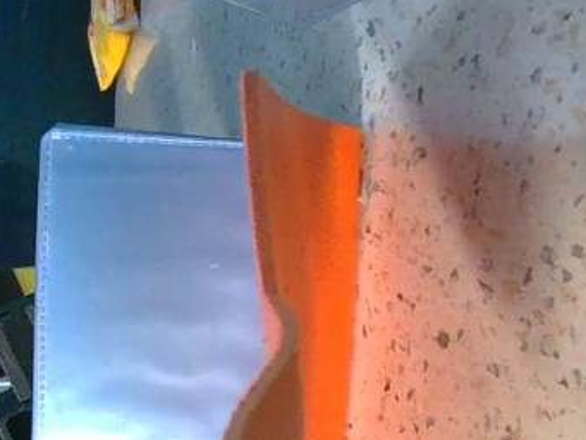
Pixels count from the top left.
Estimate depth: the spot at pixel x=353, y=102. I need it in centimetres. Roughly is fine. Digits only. 16
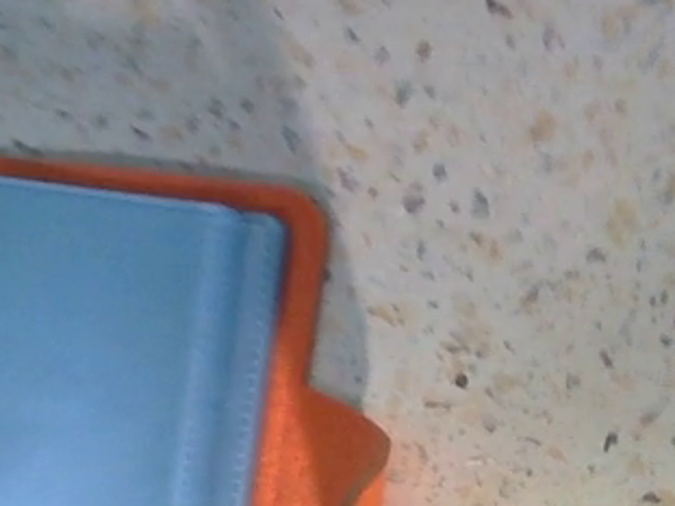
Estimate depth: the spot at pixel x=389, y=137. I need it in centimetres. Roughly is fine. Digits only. 13
